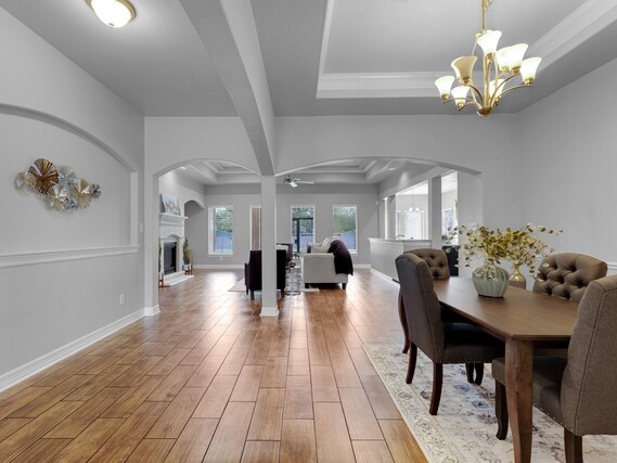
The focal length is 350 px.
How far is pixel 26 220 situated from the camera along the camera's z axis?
280cm

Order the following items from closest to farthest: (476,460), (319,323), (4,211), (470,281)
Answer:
(476,460)
(4,211)
(470,281)
(319,323)

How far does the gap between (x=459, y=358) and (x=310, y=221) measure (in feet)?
31.2

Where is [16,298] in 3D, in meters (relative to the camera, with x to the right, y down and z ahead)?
(-2.28, 0.53, 2.66)

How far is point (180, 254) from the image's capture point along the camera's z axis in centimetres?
918

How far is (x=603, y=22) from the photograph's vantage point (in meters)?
2.88

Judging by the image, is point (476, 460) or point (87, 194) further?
point (87, 194)

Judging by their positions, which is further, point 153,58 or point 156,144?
point 156,144

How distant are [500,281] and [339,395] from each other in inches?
52.0

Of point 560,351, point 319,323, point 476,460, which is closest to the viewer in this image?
point 476,460

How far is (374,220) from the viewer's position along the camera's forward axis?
11303mm

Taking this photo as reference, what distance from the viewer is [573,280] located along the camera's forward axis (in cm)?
234

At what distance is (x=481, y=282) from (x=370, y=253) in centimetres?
852

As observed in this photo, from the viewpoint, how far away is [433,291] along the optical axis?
208 cm

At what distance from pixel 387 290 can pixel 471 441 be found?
5099 mm

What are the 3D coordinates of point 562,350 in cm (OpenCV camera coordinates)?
(152, 72, 218)

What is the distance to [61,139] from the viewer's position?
3.22m

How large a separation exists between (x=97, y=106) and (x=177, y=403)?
10.2 ft

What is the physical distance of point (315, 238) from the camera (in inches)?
444

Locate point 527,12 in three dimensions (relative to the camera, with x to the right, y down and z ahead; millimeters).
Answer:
(1830, -1833, 3017)

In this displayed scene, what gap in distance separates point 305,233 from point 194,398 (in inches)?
362

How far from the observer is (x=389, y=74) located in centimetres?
412

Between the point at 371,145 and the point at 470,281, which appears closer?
the point at 470,281
